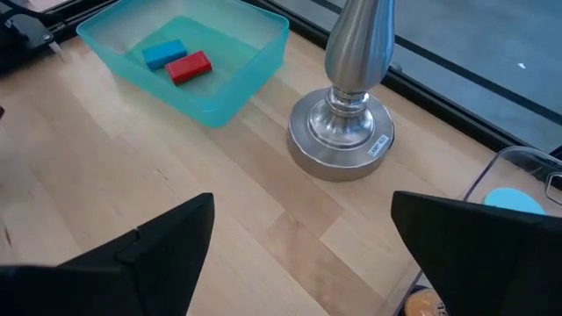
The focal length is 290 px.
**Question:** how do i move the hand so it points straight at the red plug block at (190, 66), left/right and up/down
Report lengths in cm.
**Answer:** left by 14.6 cm; up by 3.3 cm

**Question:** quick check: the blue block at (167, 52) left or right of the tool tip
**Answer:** left

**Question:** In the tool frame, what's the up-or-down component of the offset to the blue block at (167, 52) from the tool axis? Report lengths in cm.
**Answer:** up by 5.3 cm

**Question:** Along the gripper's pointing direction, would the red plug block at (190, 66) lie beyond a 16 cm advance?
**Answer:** yes

